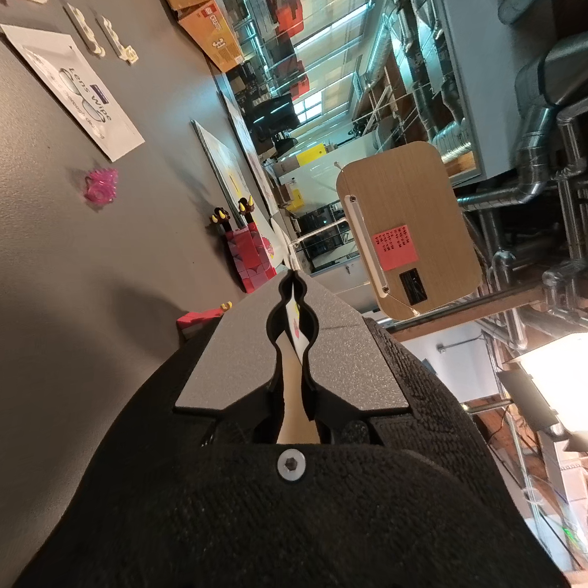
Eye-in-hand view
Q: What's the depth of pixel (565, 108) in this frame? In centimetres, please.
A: 192 centimetres from the camera.
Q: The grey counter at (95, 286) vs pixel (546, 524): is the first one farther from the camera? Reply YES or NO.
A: NO.
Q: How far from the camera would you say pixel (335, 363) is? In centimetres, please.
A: Around 8 centimetres.
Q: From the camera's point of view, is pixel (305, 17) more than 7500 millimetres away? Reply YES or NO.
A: NO.
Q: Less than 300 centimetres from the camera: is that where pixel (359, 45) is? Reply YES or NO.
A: NO.
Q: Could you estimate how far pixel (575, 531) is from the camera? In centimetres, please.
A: The camera is 367 centimetres from pixel (575, 531).
